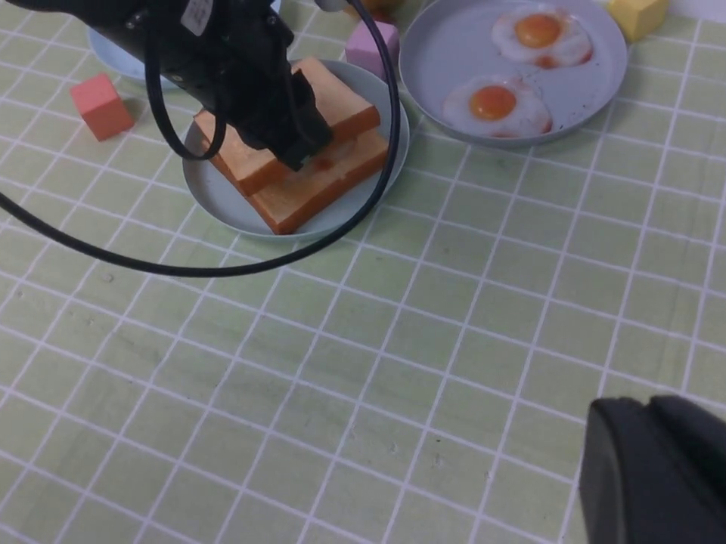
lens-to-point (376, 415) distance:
45.4 centimetres
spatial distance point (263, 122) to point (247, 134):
1.7 centimetres
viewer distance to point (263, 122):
45.3 centimetres
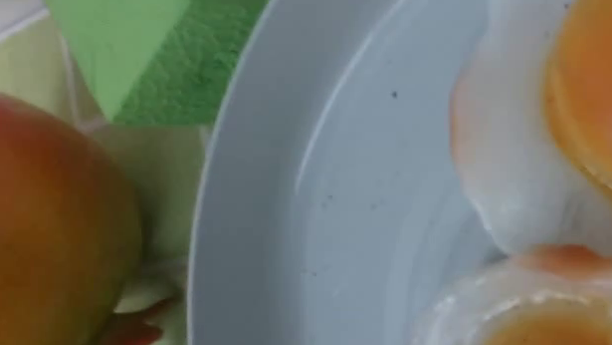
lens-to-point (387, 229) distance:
17.6 centimetres
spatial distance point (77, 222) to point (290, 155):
4.9 centimetres
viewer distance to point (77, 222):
20.1 centimetres
